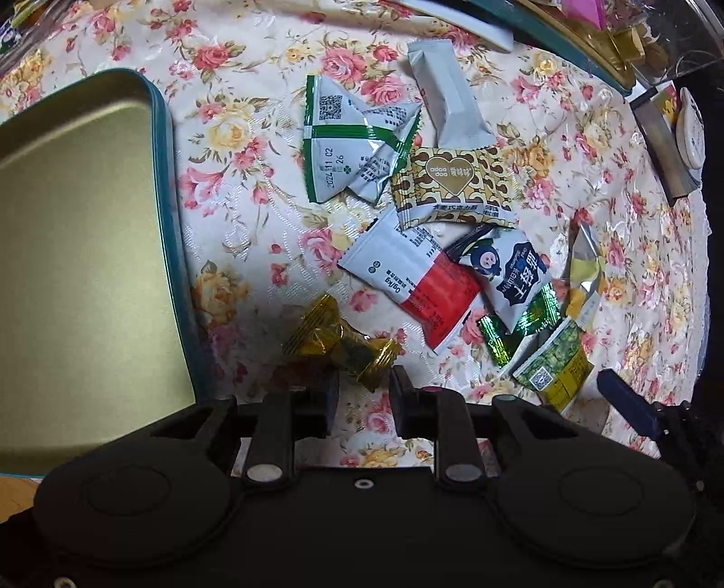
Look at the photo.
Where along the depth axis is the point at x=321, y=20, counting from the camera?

It's roughly 0.161 m from the lens.

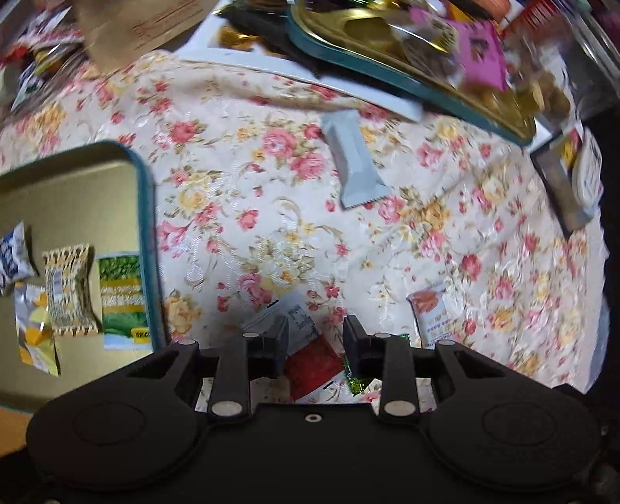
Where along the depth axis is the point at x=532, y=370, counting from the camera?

It's roughly 0.243 m from the lens.

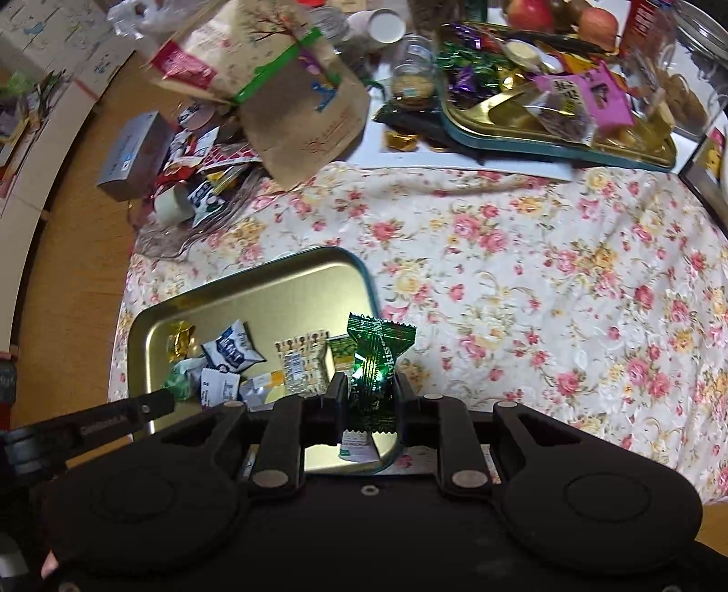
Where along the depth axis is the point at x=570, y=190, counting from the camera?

It's roughly 0.291 m from the lens.

